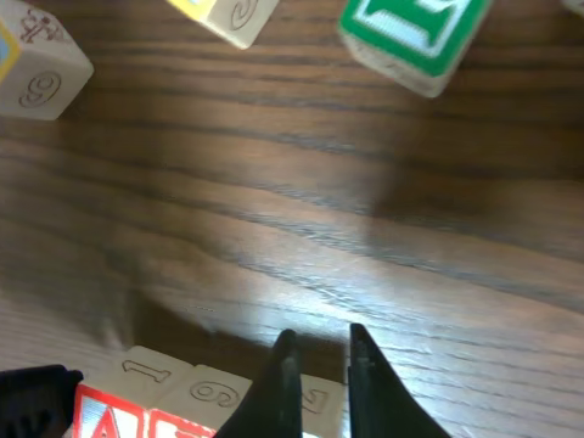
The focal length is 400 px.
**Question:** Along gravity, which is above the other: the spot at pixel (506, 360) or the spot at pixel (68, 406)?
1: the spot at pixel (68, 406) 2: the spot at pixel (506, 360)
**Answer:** 1

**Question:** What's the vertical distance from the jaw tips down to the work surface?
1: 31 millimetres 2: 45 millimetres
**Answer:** 2

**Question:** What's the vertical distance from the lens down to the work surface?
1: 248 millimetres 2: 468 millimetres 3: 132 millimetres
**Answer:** 3

